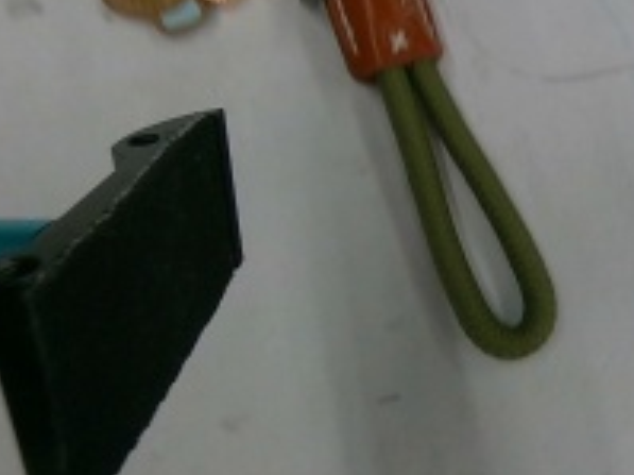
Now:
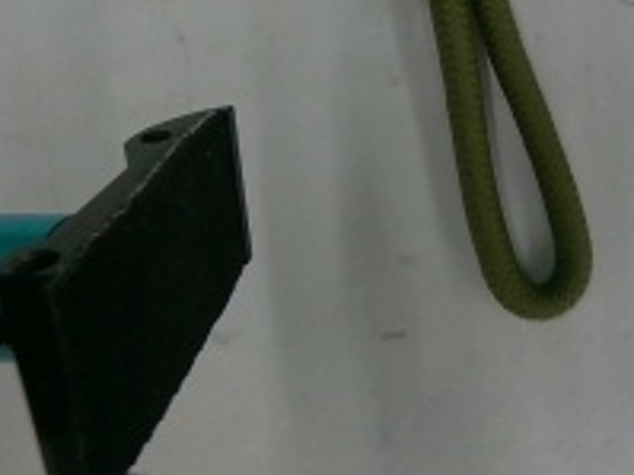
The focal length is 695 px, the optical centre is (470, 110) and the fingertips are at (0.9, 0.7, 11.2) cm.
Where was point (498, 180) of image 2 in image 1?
[461, 238]
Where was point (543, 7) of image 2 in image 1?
[479, 93]
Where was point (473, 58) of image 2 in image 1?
[423, 136]
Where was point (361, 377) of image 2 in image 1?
[362, 445]
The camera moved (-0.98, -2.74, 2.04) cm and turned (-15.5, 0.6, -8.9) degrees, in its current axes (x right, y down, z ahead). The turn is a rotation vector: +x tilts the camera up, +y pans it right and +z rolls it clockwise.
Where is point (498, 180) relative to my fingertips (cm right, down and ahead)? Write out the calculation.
Match in image 1: (461, 238)
Lens distortion: small
With the camera's turn undone = (461, 238) rotated by (15.5, -0.6, 8.9) degrees = (449, 46)
Parallax in y = 46 - 180 = -134 px
Pixels from centre = 46 - 110 = -64 px
Depth = (focal length * move down - pixels from centre * move ahead) / parallax = (695 * (-2.74) - (-64) * 2.04) / (-134) = (-1904.3 - (-130.56)) / (-134) = -1773.74 / (-134) = 13.2 cm
Right of the camera = (x - centre x) * depth / focal length = (498 - 470) * 13.2 / 695 = 0.5 cm
Down from the camera = (y - centre y) * depth / focal length = (180 - 110) * 13.2 / 695 = 1.3 cm
Offset = (right, down, depth) - fingertips = (0.5, 1.3, 13.2) - (0.9, 0.7, 11.2) = (-0.4, 0.6, 2.0) cm
Between the fingers? no
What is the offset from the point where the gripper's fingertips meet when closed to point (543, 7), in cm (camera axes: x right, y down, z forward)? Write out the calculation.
Match in image 1: (479, 93)
Lens distortion: small
With the camera's turn undone = (479, 93) rotated by (15.5, -0.6, 8.9) degrees = (490, -99)
Parallax in y = -99 - 7 = -106 px
Pixels from centre = -99 - 110 = -209 px
Depth = (focal length * move down - pixels from centre * move ahead) / parallax = (695 * (-2.74) - (-209) * 2.04) / (-106) = (-1904.3 - (-426.36)) / (-106) = -1477.94 / (-106) = 13.9 cm
Right of the camera = (x - centre x) * depth / focal length = (543 - 470) * 13.9 / 695 = 1.5 cm
Down from the camera = (y - centre y) * depth / focal length = (7 - 110) * 13.9 / 695 = -2.1 cm
Offset = (right, down, depth) - fingertips = (1.5, -2.1, 13.9) - (0.9, 0.7, 11.2) = (0.6, -2.8, 2.7) cm
Between the fingers? no
